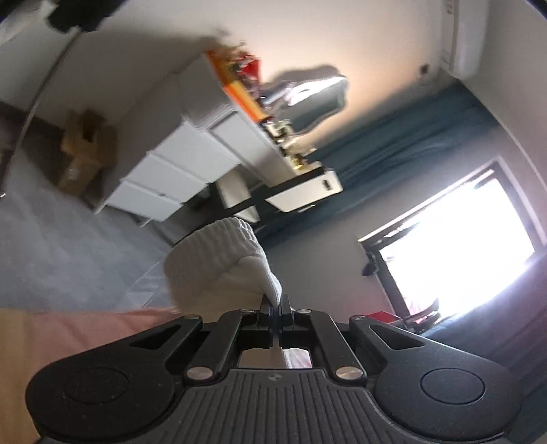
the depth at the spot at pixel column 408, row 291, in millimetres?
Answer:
That's 1648 millimetres.
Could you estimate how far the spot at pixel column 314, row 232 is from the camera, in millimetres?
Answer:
The camera is 1895 millimetres from the spot at pixel column 314, row 232.
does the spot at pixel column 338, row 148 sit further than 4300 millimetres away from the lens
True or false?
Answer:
false
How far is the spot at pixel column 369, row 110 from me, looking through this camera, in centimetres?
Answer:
Maybe 163.0 centimetres.
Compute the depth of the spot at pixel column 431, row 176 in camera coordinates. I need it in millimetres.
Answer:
I'd say 1627 millimetres.
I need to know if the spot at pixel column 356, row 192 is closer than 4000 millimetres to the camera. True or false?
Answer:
true
